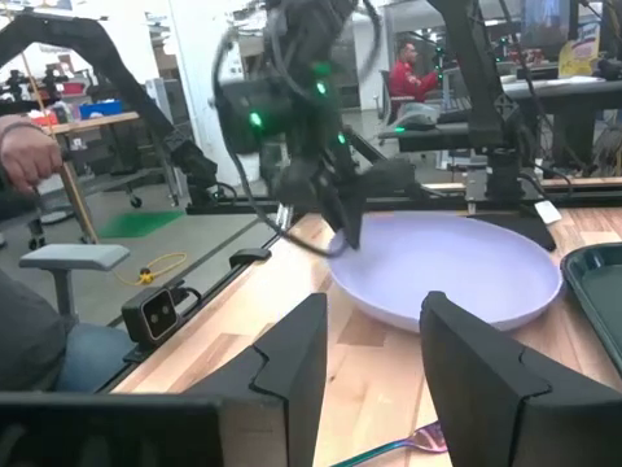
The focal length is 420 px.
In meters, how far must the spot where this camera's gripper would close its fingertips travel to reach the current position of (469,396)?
0.038

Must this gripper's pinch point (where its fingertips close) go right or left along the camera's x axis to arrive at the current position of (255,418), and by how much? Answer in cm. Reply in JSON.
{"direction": "left", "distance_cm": 2.2}

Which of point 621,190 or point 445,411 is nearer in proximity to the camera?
point 445,411

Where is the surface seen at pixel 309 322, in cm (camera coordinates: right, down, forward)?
(0.0, 1.8, 8.6)

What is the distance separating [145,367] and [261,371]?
0.402 m

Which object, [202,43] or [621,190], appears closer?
[621,190]

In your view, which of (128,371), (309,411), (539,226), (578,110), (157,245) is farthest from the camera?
(157,245)

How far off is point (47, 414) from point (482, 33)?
671mm

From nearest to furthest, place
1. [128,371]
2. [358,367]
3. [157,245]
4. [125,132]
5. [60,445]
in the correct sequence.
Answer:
[60,445]
[358,367]
[128,371]
[157,245]
[125,132]

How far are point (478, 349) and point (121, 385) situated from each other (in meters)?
0.406

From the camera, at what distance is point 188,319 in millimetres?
498

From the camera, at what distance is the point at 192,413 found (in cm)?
3.6

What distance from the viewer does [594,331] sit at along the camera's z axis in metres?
0.366

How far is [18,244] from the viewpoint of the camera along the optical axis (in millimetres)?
3236

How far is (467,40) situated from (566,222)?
301 mm

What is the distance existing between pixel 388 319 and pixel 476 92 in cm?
40.1

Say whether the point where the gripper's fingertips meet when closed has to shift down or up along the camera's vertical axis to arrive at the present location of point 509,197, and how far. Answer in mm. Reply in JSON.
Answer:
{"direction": "up", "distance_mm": 78}

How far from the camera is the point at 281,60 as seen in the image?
16.68 inches

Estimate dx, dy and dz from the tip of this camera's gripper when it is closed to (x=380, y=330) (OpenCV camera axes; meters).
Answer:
(0.053, 0.077, 0.312)

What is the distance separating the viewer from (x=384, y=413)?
12.51 inches

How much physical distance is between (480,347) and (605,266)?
1.616ft

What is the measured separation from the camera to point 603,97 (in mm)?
1067

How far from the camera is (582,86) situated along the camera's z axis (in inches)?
42.26

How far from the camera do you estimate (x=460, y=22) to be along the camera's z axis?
56.7 cm

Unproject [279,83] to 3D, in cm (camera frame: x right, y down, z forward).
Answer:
(-3.1, -15.0, 42.8)

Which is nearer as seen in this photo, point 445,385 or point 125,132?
point 445,385

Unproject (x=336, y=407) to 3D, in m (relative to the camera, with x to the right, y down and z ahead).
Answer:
(0.020, 0.137, 0.330)
